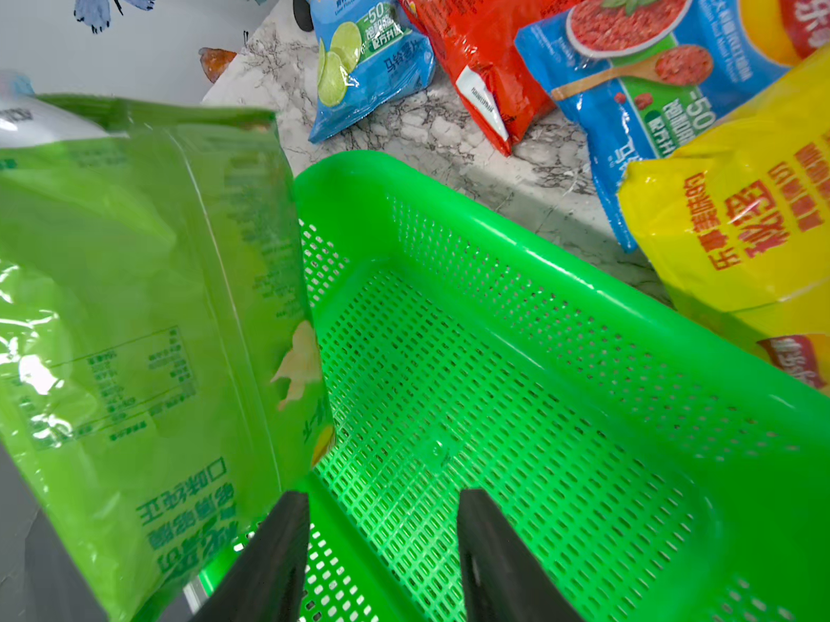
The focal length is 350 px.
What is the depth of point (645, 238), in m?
0.197
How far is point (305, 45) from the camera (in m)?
0.470
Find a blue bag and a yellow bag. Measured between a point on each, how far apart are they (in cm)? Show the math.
Blue bag: at (376, 58), depth ≈ 33.0 cm
Yellow bag: at (751, 215), depth ≈ 16.6 cm
Gap across the image ≈ 25.1 cm
Depth gap = 33.0 - 16.6 = 16.4 cm
Straight-line distance = sqrt(gap across the image^2 + depth gap^2) = sqrt(25.1^2 + 16.4^2) = 30.0 cm
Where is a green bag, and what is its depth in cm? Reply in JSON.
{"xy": [89, 237], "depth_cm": 11.6}
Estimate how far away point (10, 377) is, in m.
0.106
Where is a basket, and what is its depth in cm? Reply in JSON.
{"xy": [681, 478], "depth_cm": 21.1}
